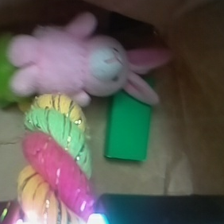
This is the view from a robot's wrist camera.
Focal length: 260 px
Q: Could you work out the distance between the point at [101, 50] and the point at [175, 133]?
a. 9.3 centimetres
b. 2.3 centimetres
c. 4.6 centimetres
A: a
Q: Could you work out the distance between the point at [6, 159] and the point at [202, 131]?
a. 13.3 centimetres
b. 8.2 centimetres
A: a
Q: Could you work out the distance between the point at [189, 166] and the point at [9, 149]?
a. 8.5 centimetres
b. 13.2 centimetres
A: b
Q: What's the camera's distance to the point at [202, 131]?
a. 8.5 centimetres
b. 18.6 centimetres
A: b
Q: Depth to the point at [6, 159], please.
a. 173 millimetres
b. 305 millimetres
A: a
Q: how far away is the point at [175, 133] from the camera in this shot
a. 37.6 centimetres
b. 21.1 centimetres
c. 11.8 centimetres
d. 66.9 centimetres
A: b
